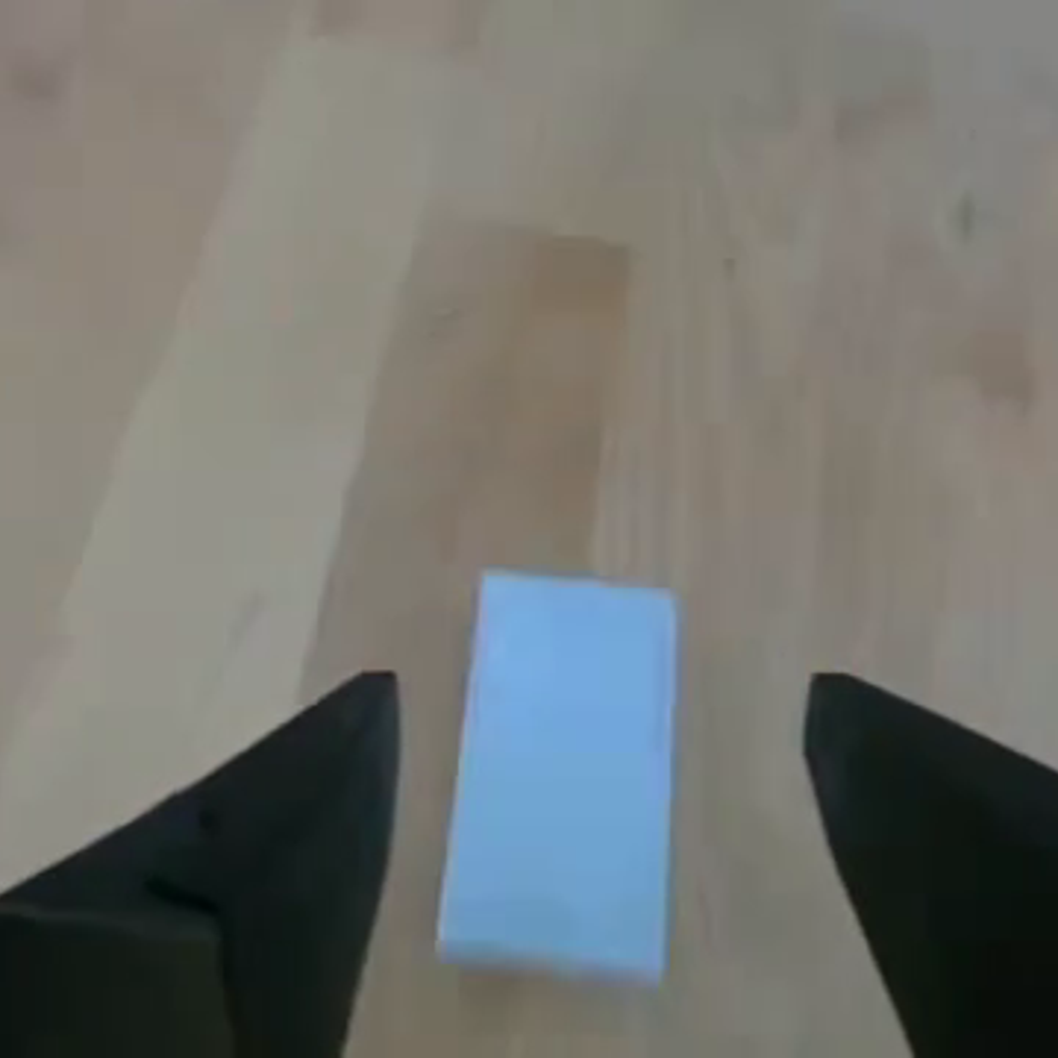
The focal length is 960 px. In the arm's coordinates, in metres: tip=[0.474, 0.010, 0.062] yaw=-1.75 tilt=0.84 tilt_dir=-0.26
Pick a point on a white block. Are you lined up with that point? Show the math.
White block: pixel (565, 771)
Spot straight below the gripper: (557, 789)
Offset right in the image: about 0.001 m
Offset up in the image: about 0.002 m
Image right, in the arm's axes = (cos(yaw), sin(yaw)) = (cos(-1.75), sin(-1.75)) = (-0.178, -0.984)
Image up, in the arm's axes = (-sin(yaw), cos(yaw)) = (0.984, -0.178)
Move = offset right * image right + offset up * image up = 0.001 * (-0.178, -0.984) + 0.002 * (0.984, -0.178) = (0.002, -0.001) m
New position = tip + move = (0.474, 0.010) + (0.002, -0.001) = (0.476, 0.009) m
Distance to move = sqrt(0.002^2 + (-0.001)^2) = 0.002 m
Lined up (within 0.02 m)? 0.002 < 0.02, so yes
